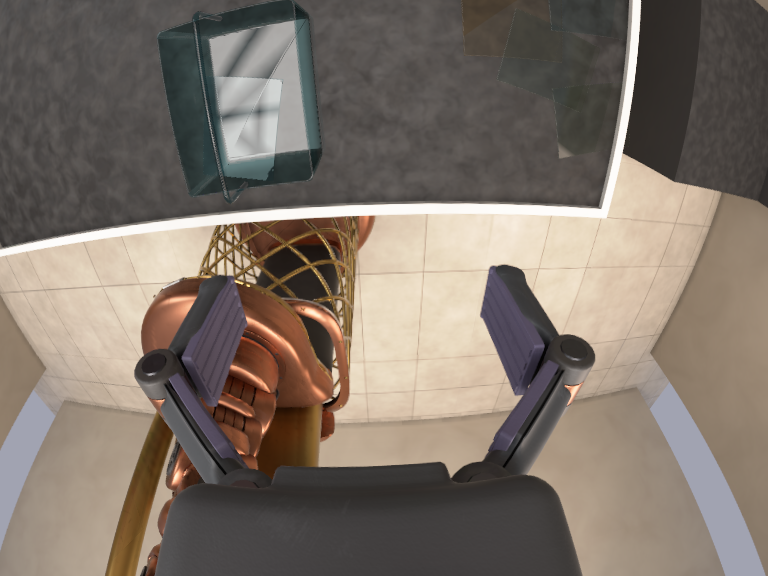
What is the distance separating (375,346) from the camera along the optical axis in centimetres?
193.3

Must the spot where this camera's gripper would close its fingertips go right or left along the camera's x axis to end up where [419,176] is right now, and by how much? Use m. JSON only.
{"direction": "right", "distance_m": 0.077}

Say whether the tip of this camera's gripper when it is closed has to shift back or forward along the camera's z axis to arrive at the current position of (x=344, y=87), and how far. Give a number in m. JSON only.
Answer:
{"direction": "forward", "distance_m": 0.420}

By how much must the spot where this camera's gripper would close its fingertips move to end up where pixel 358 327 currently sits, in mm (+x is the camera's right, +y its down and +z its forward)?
(-124, 203, 1708)

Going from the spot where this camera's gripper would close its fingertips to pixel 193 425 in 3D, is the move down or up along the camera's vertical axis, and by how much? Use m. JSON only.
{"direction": "down", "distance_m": 0.031}

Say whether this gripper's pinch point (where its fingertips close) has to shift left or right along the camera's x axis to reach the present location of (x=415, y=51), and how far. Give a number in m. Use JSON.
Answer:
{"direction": "right", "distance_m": 0.063}

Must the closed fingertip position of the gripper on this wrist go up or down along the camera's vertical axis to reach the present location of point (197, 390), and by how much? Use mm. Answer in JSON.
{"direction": "down", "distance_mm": 32}

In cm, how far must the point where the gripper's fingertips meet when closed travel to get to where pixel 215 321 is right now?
5.5

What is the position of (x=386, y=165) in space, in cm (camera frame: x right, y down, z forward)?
(0.5, -23.2, 64.8)

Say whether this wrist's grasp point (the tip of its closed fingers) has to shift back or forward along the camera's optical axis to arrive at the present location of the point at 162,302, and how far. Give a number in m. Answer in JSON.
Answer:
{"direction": "forward", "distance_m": 0.402}

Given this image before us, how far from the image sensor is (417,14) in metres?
0.482

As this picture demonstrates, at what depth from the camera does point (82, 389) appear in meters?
2.157

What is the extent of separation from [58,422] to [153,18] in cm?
341.4

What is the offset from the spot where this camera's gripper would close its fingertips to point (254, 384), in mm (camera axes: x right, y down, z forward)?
(-201, 153, 398)

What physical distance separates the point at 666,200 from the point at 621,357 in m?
1.244

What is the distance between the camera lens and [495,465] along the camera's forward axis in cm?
6.6

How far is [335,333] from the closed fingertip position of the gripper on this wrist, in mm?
596

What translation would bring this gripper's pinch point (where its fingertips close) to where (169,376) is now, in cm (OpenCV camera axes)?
(-5.2, 2.2, -5.1)

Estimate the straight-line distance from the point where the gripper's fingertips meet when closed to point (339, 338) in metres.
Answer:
0.605

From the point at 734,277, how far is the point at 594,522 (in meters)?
1.729
